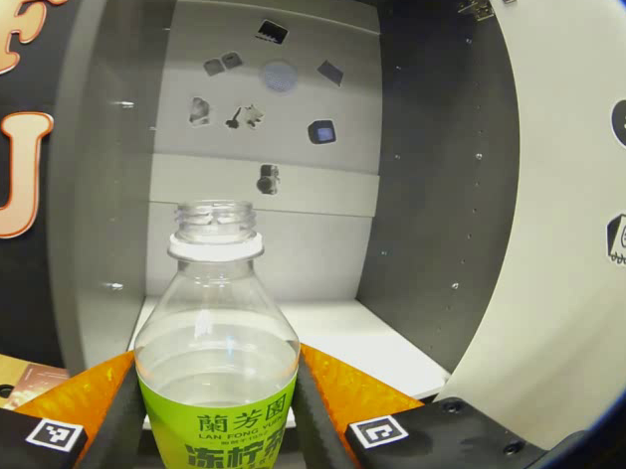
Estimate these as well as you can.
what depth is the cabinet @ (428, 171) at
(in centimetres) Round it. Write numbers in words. Forty-two centimetres.
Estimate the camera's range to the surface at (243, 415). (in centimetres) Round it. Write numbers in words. Nine centimetres.
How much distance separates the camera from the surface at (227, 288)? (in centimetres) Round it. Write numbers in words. Ten centimetres.
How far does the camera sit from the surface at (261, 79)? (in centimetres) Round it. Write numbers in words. Forty-four centimetres.
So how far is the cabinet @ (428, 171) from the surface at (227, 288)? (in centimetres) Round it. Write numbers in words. Thirty-eight centimetres.
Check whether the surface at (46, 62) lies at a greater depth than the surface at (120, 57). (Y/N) Y.
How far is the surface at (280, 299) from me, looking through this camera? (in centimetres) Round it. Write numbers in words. Fifty-two centimetres.
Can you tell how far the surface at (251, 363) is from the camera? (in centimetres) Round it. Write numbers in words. Ten centimetres.
